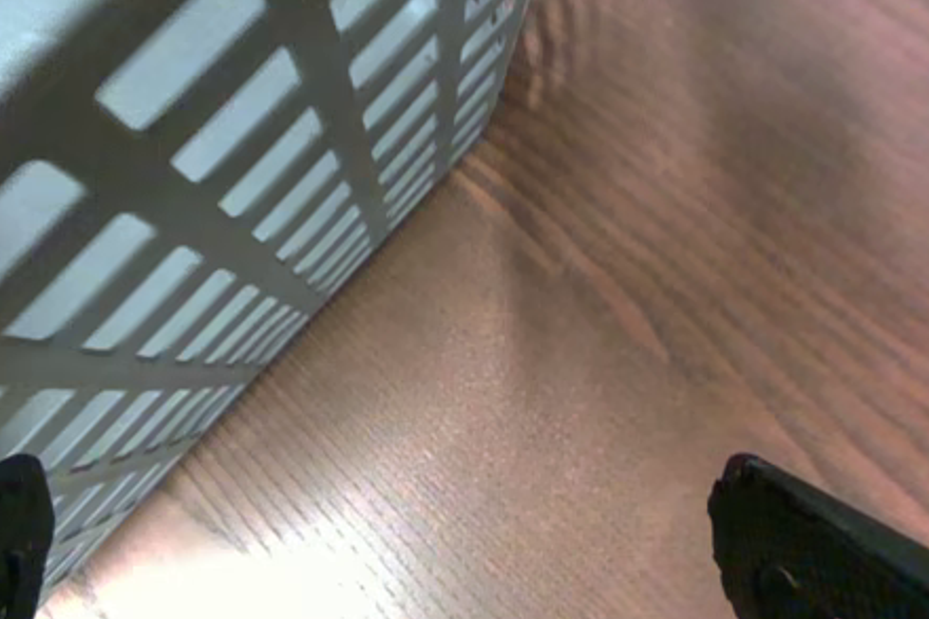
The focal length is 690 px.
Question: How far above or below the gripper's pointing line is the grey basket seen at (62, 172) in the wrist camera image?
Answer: up: 44 mm

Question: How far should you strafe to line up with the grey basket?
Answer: left: 38 mm

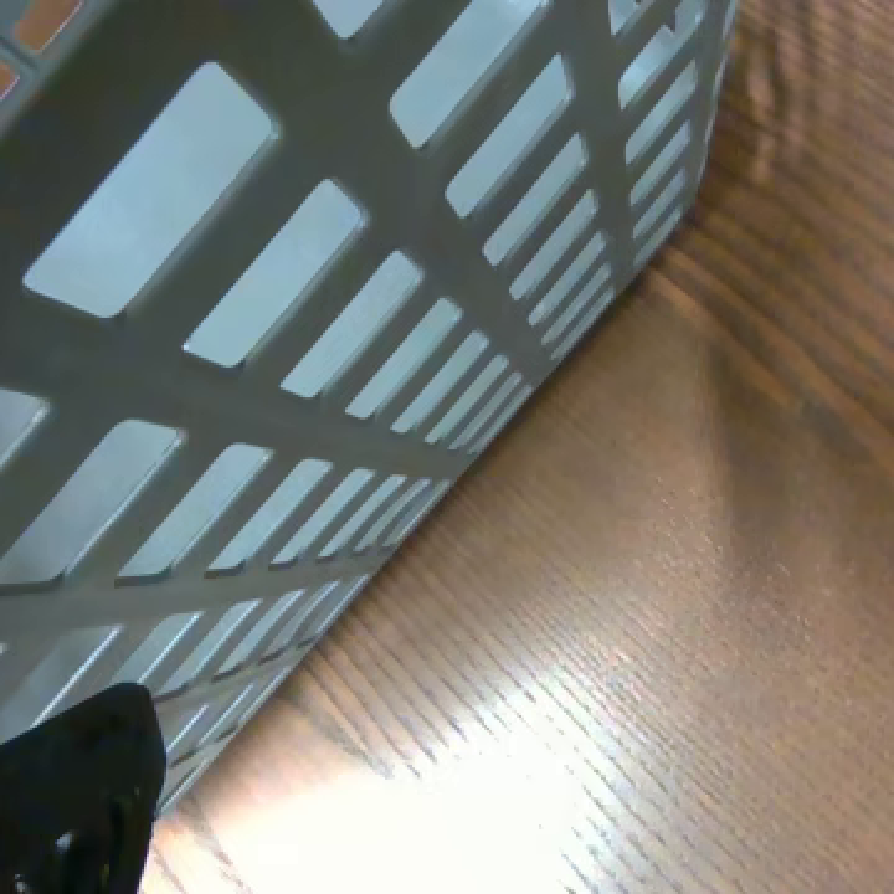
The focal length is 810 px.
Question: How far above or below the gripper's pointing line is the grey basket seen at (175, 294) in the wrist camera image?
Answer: up: 47 mm

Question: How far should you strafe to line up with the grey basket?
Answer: left: 41 mm

